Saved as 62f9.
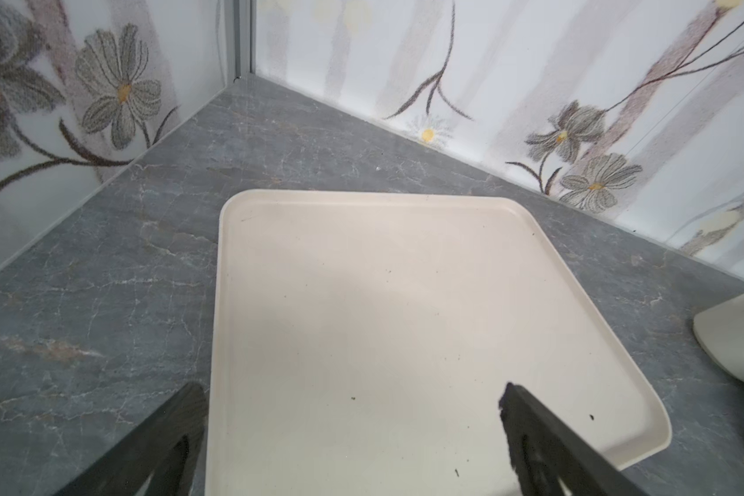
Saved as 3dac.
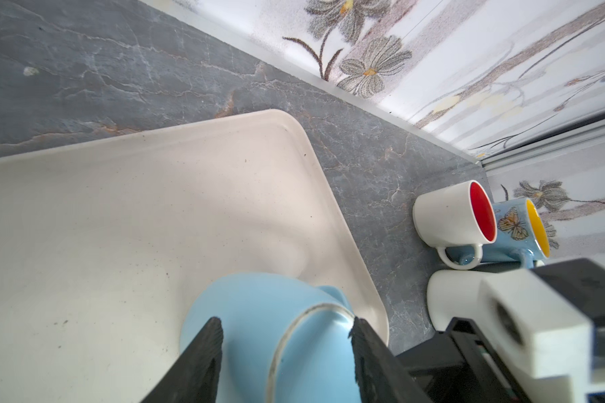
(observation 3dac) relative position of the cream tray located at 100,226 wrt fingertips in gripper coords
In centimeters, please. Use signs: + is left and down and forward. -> +12.0, -0.8, +6.2
